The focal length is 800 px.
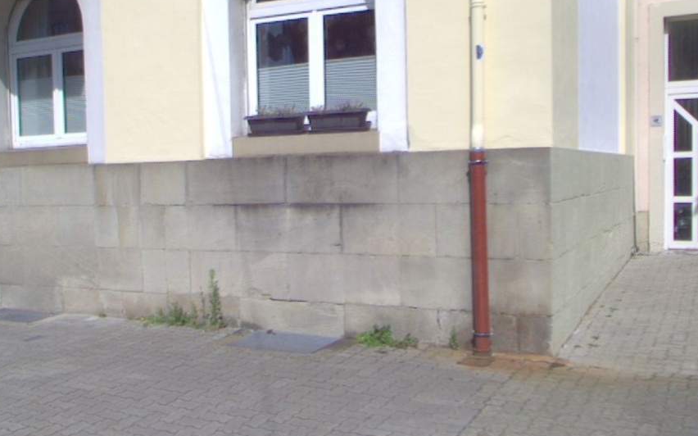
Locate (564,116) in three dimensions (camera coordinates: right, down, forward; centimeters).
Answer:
(170, -77, 651)

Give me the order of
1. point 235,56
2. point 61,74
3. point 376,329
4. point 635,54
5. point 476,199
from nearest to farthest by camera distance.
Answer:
point 476,199 < point 376,329 < point 235,56 < point 61,74 < point 635,54

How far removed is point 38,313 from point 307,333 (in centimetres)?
309

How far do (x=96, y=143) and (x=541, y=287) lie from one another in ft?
15.6

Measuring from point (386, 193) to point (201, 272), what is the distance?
6.63ft

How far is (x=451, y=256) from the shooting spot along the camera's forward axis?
652cm

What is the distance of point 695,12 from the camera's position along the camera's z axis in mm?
11305

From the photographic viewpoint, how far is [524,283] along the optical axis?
6.29m

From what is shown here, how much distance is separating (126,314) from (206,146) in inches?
72.6

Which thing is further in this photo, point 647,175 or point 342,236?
point 647,175

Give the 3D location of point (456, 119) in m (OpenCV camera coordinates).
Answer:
(0.85, -0.76, 6.52)

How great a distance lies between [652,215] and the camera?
1165 centimetres

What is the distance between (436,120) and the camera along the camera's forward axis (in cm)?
659

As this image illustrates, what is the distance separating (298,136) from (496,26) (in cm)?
197

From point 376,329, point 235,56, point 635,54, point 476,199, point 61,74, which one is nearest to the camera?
point 476,199

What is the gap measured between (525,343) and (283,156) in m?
2.54

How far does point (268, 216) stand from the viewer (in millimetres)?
7210

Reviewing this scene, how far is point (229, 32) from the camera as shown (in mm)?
7489

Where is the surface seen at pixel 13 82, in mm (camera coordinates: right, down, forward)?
(-3940, -1530, 9166)

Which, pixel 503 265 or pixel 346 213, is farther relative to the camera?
pixel 346 213

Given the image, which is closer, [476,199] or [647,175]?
[476,199]

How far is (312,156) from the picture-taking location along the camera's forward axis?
6981 mm

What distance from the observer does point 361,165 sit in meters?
6.83
